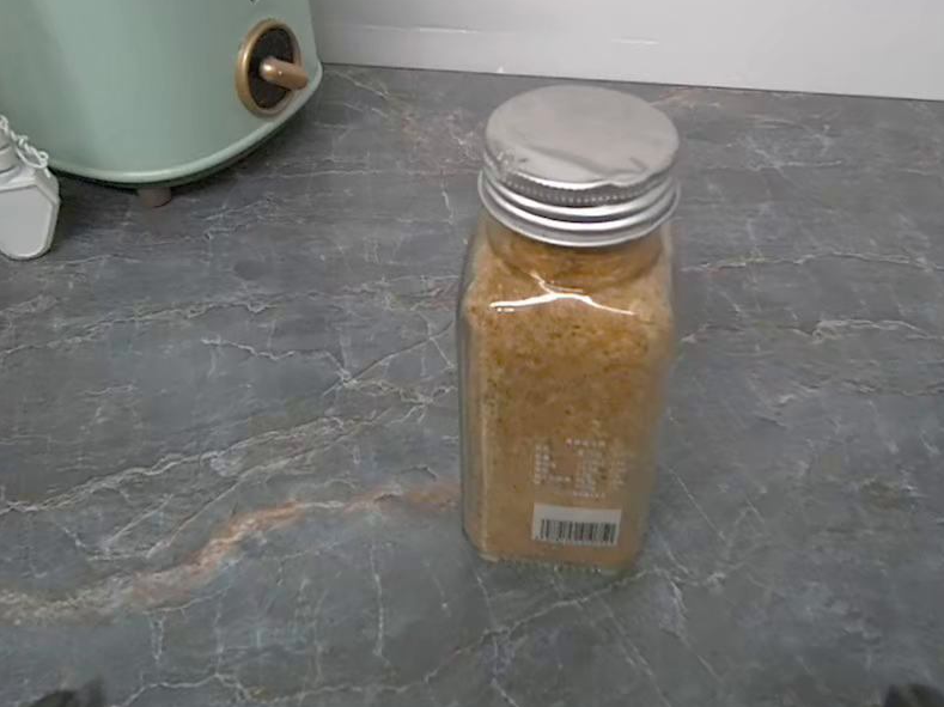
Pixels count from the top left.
### Please work out how wide the silver-capped jar is. Measure in cm. A rough figure will do. Just the number.
5

### Say the depth of the silver-capped jar. Measure in cm. A rough figure will do. Just the number.
17

### So how long's the silver-capped jar, in cm? A rough figure will do. Just the number.
11

